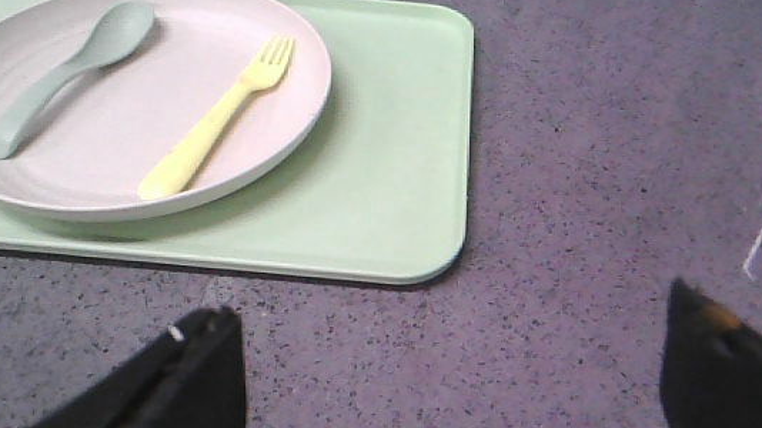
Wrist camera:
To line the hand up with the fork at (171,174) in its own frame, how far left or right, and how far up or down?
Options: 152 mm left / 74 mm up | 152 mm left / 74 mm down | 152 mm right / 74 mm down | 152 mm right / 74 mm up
152 mm left / 74 mm down

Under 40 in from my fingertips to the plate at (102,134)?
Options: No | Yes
Yes

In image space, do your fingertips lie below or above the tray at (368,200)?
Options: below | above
below

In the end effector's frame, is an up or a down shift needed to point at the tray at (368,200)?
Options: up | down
down

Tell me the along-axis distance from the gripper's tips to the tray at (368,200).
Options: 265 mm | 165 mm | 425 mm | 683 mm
265 mm

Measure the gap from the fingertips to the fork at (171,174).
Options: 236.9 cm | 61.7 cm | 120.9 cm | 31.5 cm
31.5 cm

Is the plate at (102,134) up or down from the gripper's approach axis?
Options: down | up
down

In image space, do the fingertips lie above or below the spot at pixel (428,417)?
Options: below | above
above

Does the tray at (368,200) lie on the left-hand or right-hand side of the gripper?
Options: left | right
left

